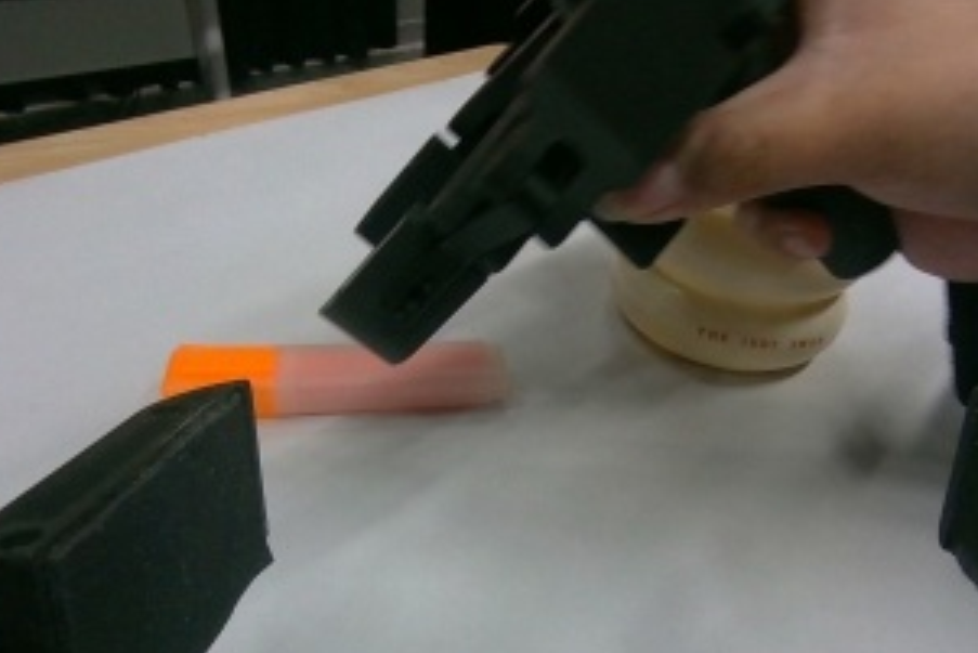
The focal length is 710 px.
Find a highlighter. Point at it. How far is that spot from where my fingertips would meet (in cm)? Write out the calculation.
Where the fingertips would meet: pixel (595, 431), depth ≈ 11.4 cm
Highlighter: pixel (336, 378), depth ≈ 24.2 cm
Forward = object depth - fingertip depth = 24.2 - 11.4 = 12.8 cm
Right of the fingertips ≈ -7.8 cm
Down from the fingertips ≈ -0.9 cm
Distance = sqrt(forward^2 + right^2 + down^2) = sqrt(12.8^2 + (-7.8)^2 + (-0.9)^2) = 15.0 cm
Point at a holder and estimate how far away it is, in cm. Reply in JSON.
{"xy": [732, 313], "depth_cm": 26.8}
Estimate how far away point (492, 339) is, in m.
0.292
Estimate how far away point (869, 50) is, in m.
0.153
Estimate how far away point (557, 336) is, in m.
0.299
